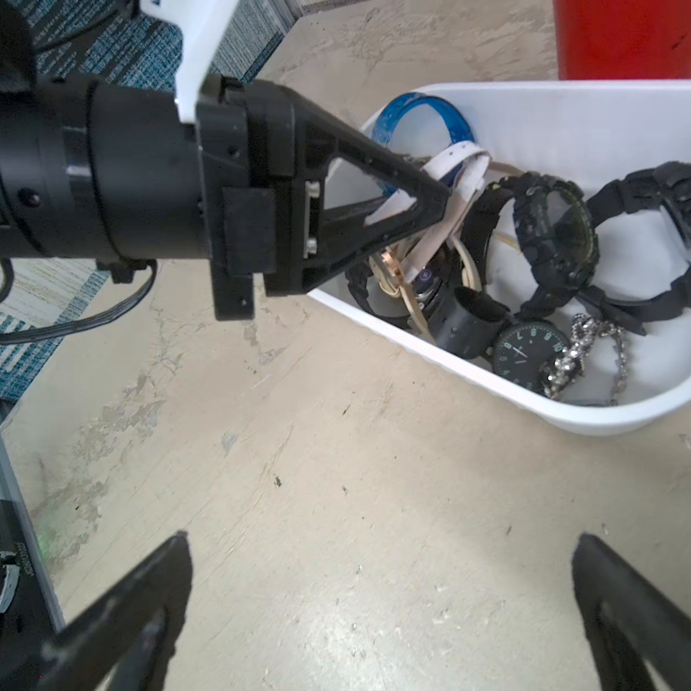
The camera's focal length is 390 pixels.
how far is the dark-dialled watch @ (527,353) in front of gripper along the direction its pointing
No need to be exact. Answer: 12 cm.
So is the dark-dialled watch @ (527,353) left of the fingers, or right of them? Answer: Right.
